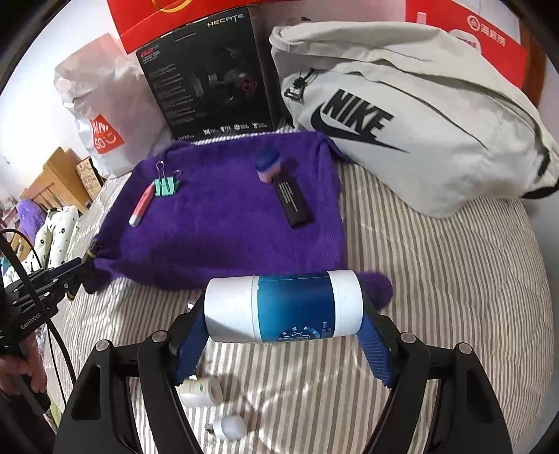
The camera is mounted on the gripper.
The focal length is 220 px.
the spot at pixel column 137, row 129 depth value = 29.8 centimetres.
the spot at pixel column 303, row 281 z-depth = 10.2 centimetres.
lens-to-spot at pixel column 210, row 228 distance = 24.7 centimetres.
depth diff the spot at pixel column 289, row 327 - the spot at pixel column 386, row 351 = 2.7 centimetres.
d(the spot at pixel column 303, row 281, the spot at pixel column 386, row 351) = 5.1 centimetres.
range to the spot at pixel column 194, row 207 = 27.0 centimetres.
distance from camera to the spot at pixel column 375, row 336 = 7.8 centimetres.
